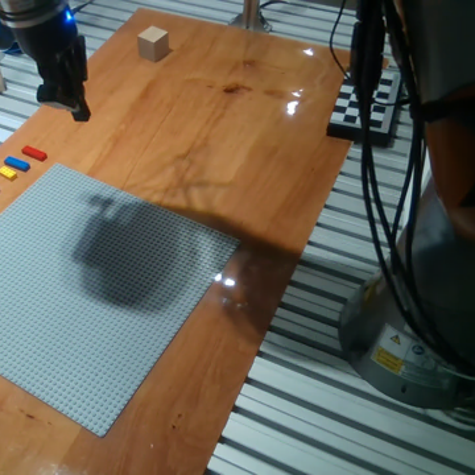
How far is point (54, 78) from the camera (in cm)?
74.5
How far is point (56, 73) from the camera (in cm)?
74.4
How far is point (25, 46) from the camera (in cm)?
71.6
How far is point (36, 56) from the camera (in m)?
0.722
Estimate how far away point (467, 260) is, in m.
0.546
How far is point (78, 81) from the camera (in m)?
0.800
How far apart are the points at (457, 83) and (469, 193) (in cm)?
9.0
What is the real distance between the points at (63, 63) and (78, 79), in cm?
5.0
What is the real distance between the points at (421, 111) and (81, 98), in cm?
45.7
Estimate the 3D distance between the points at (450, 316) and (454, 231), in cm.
17.3
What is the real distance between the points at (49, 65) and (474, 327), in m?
0.572
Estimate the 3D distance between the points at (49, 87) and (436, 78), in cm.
44.3
